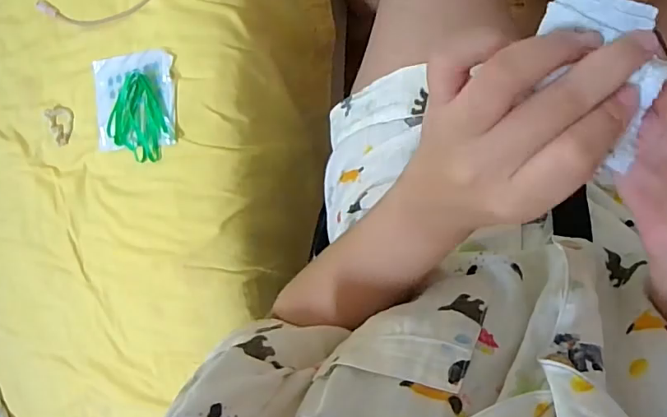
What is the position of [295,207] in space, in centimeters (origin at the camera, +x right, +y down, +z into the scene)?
(-5.0, -0.1, 66.4)

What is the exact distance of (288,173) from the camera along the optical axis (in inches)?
25.53

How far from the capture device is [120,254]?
2.030 feet

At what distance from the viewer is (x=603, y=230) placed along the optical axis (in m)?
0.346

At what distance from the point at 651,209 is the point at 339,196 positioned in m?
0.312

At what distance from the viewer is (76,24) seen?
1.948 feet

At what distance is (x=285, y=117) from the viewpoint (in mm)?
636

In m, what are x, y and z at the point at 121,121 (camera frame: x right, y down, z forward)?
(-0.262, -0.097, 0.572)

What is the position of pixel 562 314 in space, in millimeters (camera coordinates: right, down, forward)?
(123, 61, 254)

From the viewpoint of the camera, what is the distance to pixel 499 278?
31.1cm

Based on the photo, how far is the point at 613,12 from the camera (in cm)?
16.8

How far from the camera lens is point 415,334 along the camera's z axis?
0.276m

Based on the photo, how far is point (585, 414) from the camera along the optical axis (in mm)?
193

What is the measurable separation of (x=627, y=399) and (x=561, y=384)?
56 millimetres
